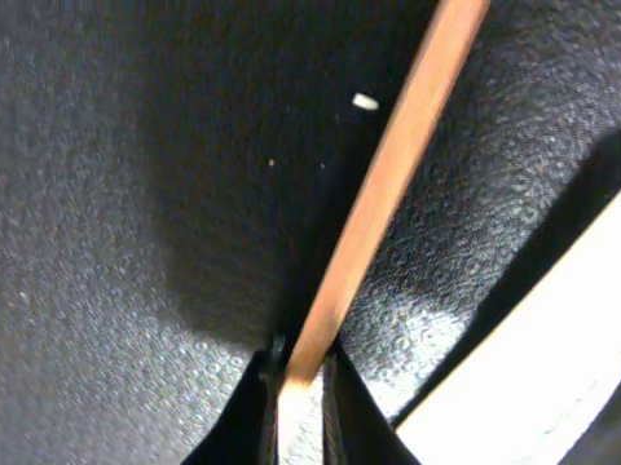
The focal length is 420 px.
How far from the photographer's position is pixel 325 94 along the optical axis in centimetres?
7.6

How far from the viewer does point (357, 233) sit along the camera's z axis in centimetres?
7.9

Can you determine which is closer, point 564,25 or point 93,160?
point 564,25

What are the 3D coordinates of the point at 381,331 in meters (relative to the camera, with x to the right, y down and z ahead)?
(0.014, 0.020, 0.087)

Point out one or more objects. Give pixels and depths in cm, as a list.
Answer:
- chopstick (388,194): 7.4 cm

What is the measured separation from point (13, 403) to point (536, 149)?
14.7 cm

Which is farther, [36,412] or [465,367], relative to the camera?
[36,412]

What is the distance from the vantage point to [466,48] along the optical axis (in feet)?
0.215

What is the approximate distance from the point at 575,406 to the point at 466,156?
5.9cm

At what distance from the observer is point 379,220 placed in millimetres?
76

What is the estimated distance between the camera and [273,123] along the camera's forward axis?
79 mm

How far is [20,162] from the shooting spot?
0.296 feet

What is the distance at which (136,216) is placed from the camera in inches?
3.56

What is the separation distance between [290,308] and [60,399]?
76mm

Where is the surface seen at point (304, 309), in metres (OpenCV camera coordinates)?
(-0.001, 0.017, 0.091)

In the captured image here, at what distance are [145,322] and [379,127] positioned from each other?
0.232ft

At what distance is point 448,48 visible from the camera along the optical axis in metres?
0.066

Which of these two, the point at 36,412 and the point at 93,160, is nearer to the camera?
the point at 93,160
